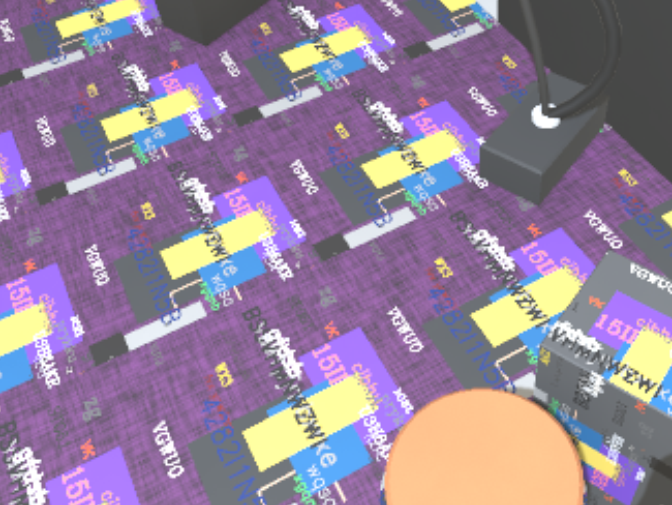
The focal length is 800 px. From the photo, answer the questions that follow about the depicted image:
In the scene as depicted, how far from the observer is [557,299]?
21.04 inches

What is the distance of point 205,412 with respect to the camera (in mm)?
519

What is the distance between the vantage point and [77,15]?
80.7 centimetres

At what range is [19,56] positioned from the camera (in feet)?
2.54

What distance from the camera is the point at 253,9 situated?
2.540ft

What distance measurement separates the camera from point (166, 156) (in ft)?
2.19

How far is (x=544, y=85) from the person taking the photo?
56.6 cm

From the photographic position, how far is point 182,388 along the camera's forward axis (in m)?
0.53

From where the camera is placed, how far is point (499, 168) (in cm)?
58.6
